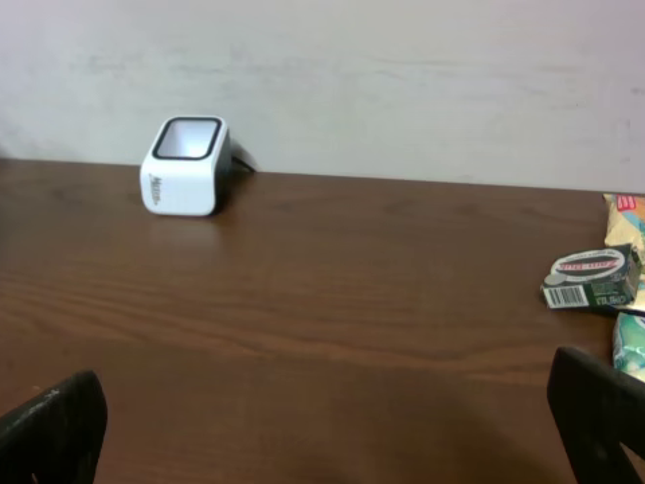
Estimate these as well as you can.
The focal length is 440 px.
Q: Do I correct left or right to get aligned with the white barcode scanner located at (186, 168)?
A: Left
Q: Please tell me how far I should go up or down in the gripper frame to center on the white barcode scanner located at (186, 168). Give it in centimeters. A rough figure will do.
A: 6 centimeters down
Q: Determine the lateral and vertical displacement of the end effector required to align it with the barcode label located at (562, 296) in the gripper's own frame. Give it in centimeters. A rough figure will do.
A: 20 centimeters to the right / 12 centimeters down
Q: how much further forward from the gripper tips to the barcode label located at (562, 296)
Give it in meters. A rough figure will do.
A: Approx. 0.24 meters
